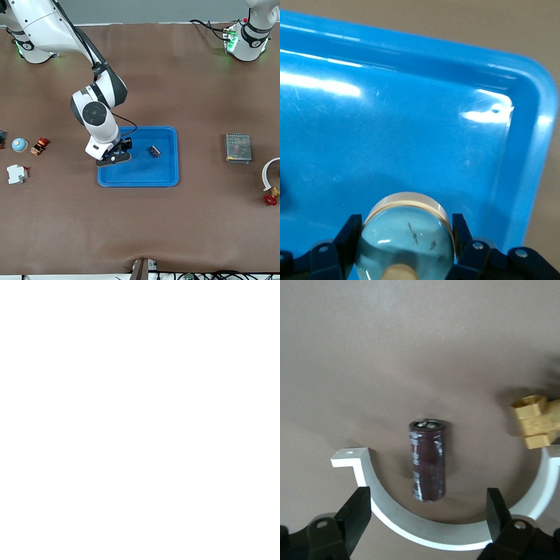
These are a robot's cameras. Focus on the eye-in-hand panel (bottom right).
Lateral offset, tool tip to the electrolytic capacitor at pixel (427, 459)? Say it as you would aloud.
left by two millimetres

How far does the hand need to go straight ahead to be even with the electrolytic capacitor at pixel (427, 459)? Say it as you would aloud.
twenty-three millimetres

